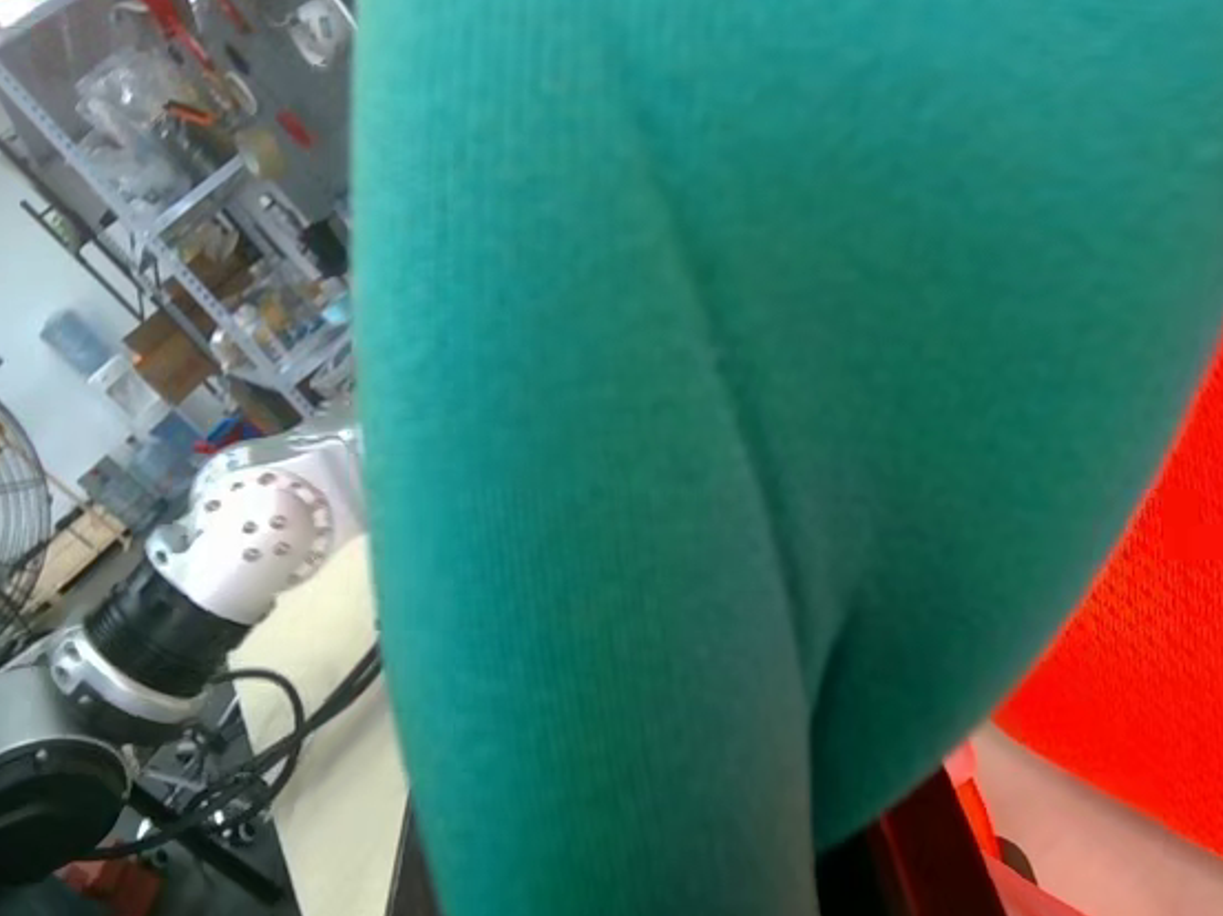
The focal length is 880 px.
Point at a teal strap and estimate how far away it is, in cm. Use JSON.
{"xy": [620, 479], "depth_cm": 4.9}
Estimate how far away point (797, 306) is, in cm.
5.3
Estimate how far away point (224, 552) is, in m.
0.356
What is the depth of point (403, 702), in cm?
5.5
